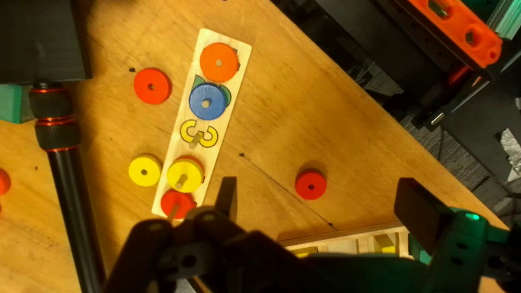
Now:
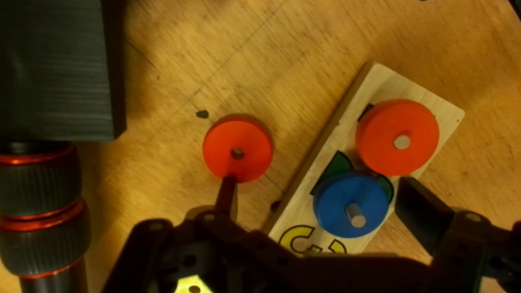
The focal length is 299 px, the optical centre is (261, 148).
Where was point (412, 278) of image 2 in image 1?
on the gripper
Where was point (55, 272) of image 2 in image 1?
[65, 148]
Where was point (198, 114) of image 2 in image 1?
[129, 70]
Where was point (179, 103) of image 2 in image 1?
[119, 65]
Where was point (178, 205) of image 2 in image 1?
[128, 123]
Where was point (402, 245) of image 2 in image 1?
[255, 133]
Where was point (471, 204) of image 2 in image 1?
[284, 103]
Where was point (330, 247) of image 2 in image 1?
[209, 133]
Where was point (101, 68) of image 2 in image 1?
[75, 46]
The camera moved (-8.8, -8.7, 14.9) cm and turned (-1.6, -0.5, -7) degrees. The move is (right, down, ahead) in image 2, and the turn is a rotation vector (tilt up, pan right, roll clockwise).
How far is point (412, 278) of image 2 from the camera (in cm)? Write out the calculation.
Match in image 1: it moves with the camera, so can't triangulate
Estimated depth: about 8.6 cm
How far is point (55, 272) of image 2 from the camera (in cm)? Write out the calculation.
Match in image 1: (65, 148)
Lens distortion: small
With the camera's turn undone = (65, 148) rotated by (1.6, 0.5, 7) degrees = (70, 116)
Shift in y = 116 - 272 = -156 px
Pixels from centre = 116 - 148 = -32 px
Depth = (focal length * move down - pixels from centre * move ahead) / shift = (299 * (-8.7) - (-32) * 14.9) / (-156) = (-2601.3 - (-476.8)) / (-156) = -2124.5 / (-156) = 13.6 cm
